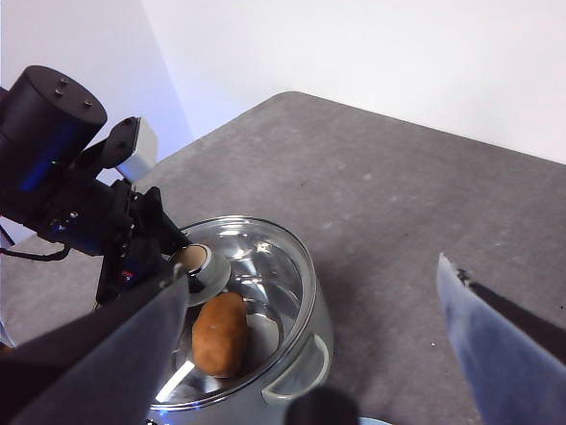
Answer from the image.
Operator: whats the distance to the shiny inner bowl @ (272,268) from the gripper fingers
Robot: roughly 0.417 m
Operator: How far does the hand need to go straight ahead to be even with the potato @ (221,326)?
Robot: roughly 0.263 m
Operator: To aim at the potato @ (221,326), where should the TCP go, across and up or down?
Robot: left by 0.099 m and down by 0.227 m
